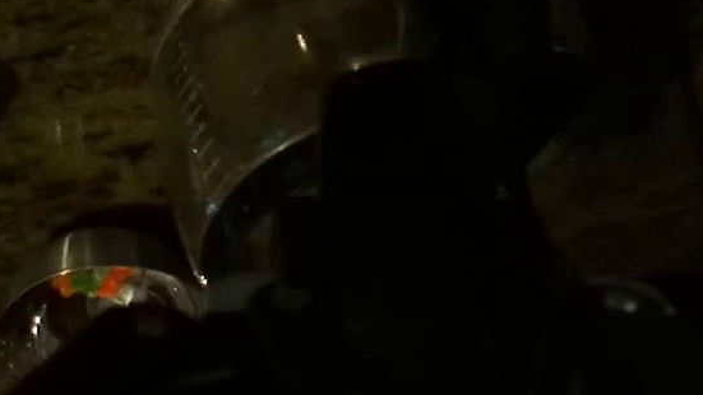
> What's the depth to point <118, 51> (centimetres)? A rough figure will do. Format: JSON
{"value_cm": 45}
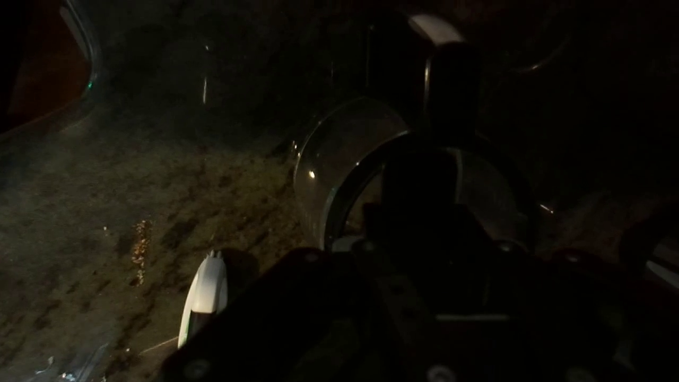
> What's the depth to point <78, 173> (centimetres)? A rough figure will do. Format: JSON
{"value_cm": 33}
